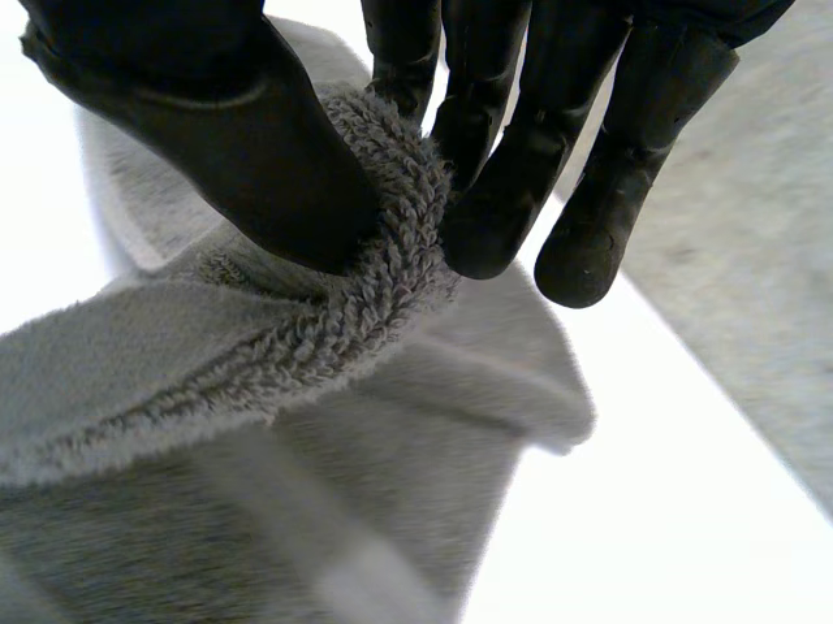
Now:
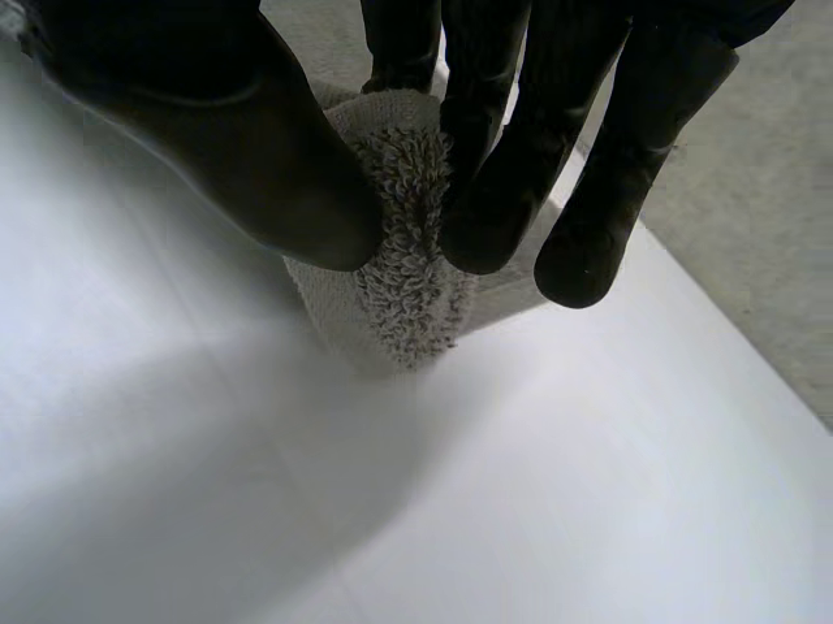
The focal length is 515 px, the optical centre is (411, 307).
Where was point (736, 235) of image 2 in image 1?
[740, 331]
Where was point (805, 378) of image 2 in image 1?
[802, 461]
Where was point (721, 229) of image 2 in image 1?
[727, 324]
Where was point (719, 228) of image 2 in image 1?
[725, 323]
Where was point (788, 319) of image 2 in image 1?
[786, 407]
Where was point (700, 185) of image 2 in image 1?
[709, 285]
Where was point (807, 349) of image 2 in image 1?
[804, 435]
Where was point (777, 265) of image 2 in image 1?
[776, 360]
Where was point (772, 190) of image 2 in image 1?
[771, 295]
